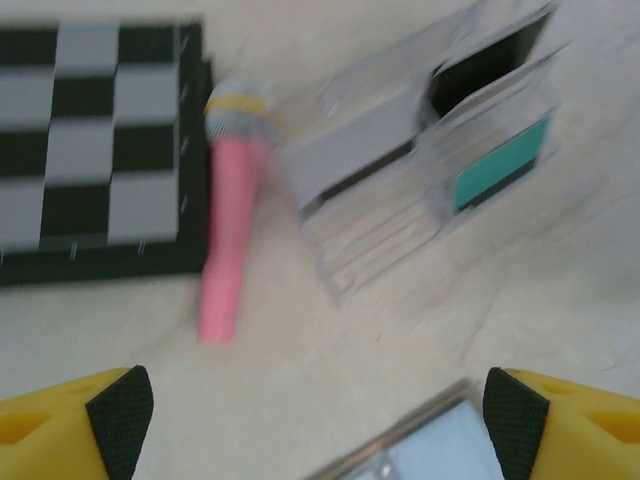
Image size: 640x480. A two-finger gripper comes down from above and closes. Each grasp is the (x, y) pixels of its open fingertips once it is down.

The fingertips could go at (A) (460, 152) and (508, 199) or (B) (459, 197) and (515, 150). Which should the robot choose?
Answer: A

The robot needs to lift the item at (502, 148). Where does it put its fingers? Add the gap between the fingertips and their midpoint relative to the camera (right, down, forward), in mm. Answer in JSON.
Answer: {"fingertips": [[471, 151], [506, 194]], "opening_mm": 40, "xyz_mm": [128, -50, 286]}

